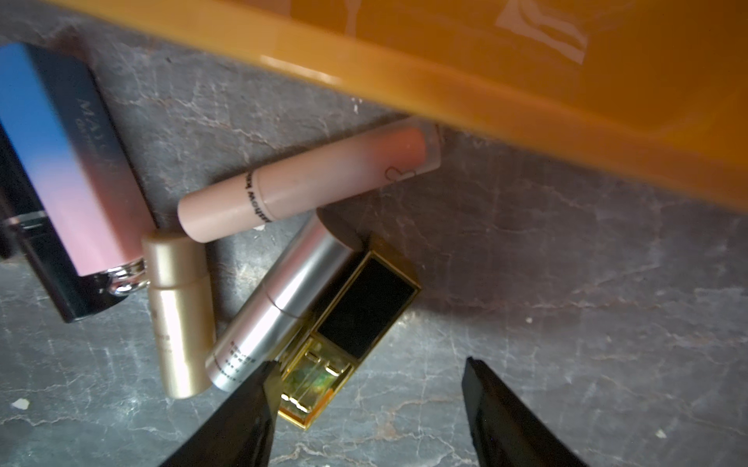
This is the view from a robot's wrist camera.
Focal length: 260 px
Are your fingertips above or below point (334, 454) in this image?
above
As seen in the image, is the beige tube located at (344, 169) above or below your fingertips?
above
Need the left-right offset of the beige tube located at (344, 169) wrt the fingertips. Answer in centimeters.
left: 0.9 centimeters
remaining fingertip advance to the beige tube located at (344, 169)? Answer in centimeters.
2.5 centimeters
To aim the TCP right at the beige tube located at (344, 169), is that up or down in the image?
up
